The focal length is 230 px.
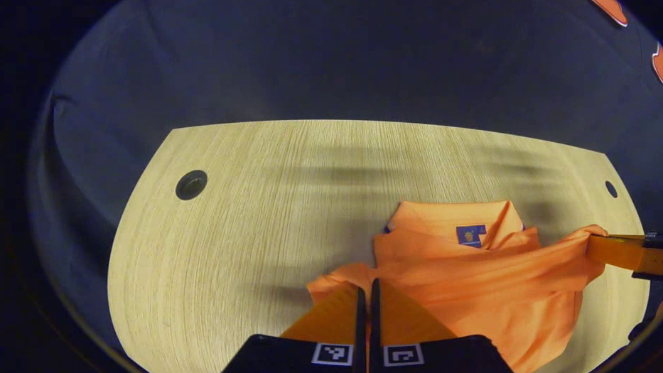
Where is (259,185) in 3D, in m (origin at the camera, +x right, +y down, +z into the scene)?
(-0.102, -0.001, 0.311)

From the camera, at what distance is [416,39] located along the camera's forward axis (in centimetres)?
22.6

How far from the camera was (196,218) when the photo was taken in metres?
0.280

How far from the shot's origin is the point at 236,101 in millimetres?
348

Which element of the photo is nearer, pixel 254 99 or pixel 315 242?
pixel 315 242

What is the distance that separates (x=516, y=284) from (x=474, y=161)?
0.755 feet

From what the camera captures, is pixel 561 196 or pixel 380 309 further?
pixel 561 196

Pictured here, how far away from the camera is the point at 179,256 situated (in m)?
0.242

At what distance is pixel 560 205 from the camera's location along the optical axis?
0.239 meters

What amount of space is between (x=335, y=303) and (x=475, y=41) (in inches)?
14.34

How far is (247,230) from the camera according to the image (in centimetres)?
26.7

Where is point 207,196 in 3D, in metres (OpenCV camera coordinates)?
(-0.187, 0.016, 0.304)

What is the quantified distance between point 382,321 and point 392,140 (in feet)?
1.052

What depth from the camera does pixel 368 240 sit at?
0.251m

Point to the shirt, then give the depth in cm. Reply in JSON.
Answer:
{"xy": [482, 280], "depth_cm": 18.2}

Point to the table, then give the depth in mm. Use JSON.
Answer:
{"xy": [233, 224], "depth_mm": 273}

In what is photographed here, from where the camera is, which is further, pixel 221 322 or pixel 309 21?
pixel 309 21

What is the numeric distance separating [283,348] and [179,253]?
26.3cm

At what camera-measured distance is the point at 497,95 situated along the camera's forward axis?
276 mm
